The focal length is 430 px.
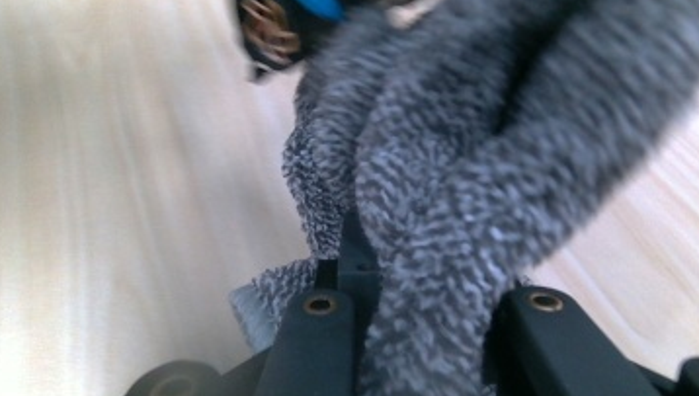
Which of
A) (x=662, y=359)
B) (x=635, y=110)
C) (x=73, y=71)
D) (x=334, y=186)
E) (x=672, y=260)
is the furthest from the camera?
(x=73, y=71)

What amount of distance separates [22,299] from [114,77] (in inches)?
4.93

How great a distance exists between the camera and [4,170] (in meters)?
0.20

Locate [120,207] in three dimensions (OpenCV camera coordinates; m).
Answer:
(-0.096, 0.004, 0.182)

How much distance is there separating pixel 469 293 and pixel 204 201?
0.455 feet

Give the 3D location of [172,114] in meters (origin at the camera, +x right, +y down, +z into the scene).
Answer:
(-0.087, -0.041, 0.214)

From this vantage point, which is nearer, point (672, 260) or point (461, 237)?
point (461, 237)

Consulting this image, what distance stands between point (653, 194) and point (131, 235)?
218 mm

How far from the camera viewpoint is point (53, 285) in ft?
0.53

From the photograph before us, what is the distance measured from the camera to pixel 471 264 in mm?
71

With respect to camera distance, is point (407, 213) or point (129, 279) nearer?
point (407, 213)

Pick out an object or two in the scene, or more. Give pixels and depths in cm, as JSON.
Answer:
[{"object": "grey cloth", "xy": [463, 172], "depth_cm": 7.6}]

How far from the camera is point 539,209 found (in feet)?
0.23

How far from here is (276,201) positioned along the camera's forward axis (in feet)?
0.59

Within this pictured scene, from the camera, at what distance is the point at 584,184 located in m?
0.07

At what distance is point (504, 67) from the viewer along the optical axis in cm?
7.5

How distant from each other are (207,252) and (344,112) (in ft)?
0.32

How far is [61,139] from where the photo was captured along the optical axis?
207 millimetres
